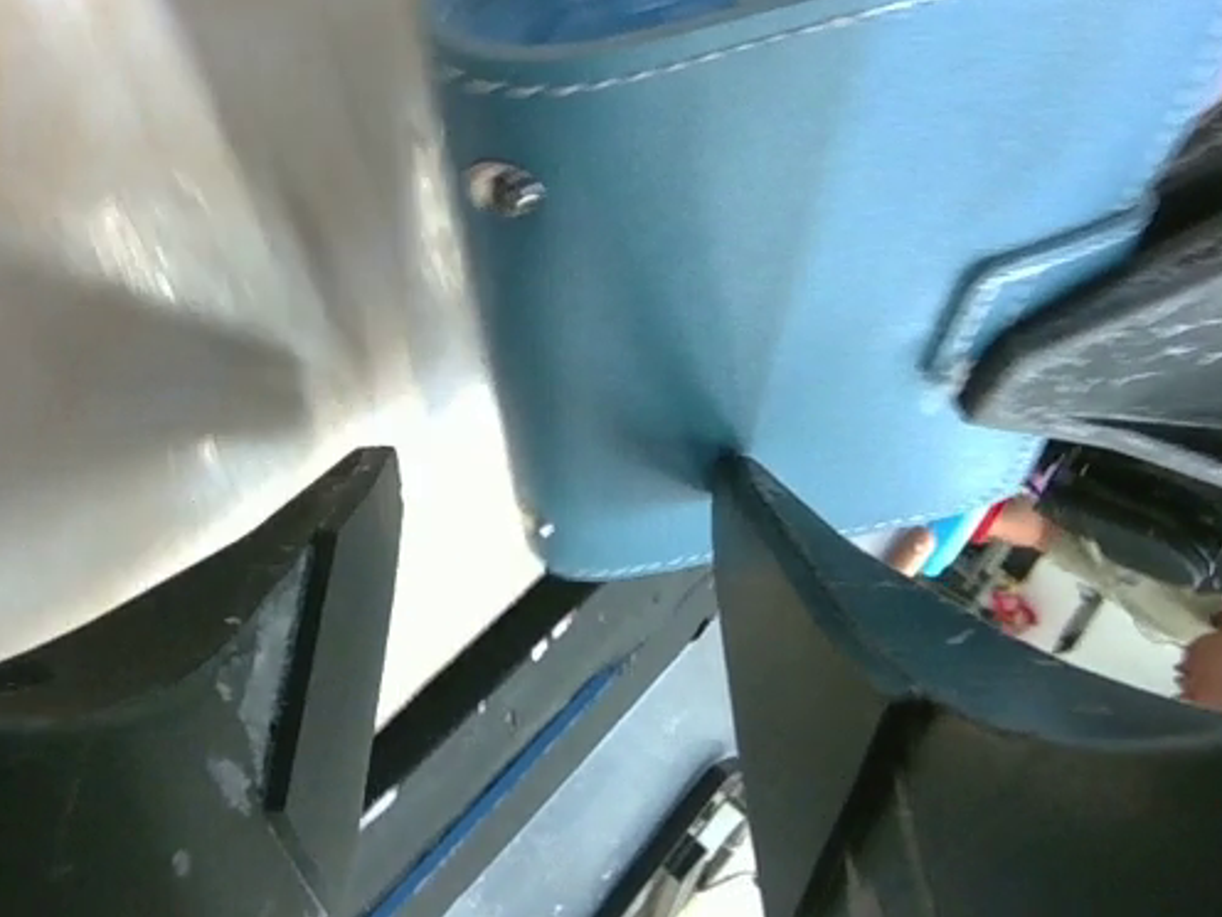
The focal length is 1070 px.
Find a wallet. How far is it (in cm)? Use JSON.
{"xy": [831, 55], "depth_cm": 9.5}
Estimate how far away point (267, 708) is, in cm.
8.2
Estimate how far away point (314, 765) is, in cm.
9.7
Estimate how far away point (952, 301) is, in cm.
12.8
